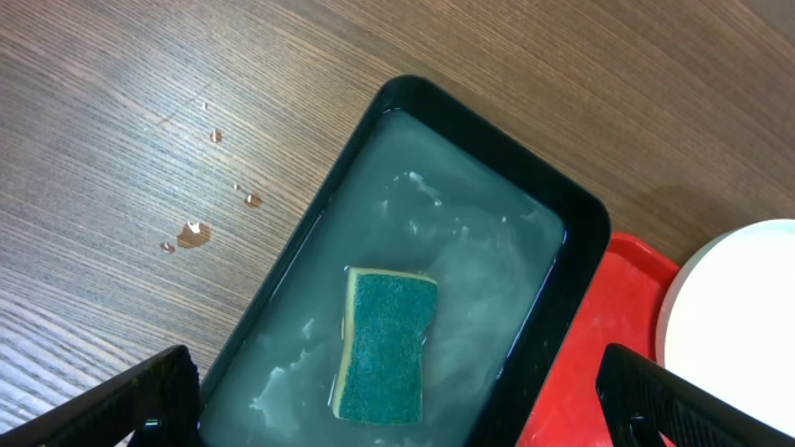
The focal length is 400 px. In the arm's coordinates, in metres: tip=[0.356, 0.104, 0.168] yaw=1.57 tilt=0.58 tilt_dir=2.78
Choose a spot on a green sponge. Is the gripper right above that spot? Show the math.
Green sponge: at (390, 303)
Where the gripper would land: (335, 295)
Gap right in the picture ≈ 0.032 m
Gap up in the picture ≈ -0.003 m
Picture right, in the arm's axes = (cos(yaw), sin(yaw)) = (cos(1.57), sin(1.57)) = (0.001, 1.000)
Picture up, in the arm's axes = (-sin(yaw), cos(yaw)) = (-1.000, 0.001)
Move = gap right × picture right + gap up × picture up = 0.032 × (0.001, 1.000) + (-0.003) × (-1.000, 0.001) = (0.003, 0.032) m
New position = tip + move = (0.356, 0.104) + (0.003, 0.032) = (0.359, 0.136) m
Distance to move = √(0.003² + 0.032²) = 0.032 m
Lined up (within 0.02 m)? 0.032 ≥ 0.02, so no
